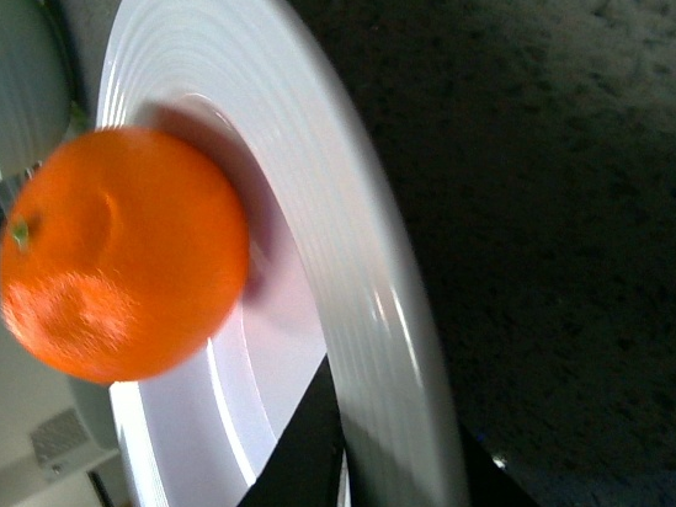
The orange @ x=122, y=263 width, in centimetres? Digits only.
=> 6.8
